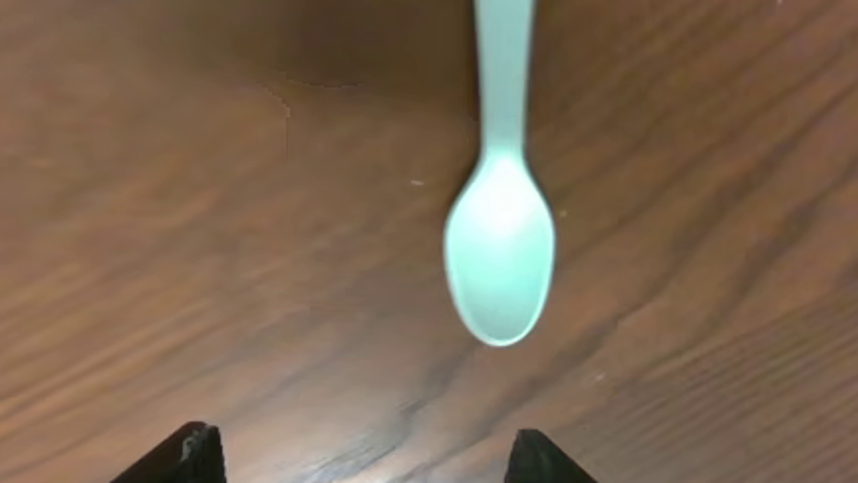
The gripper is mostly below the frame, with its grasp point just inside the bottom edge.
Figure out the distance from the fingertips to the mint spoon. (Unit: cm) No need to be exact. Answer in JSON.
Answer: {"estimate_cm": 12}
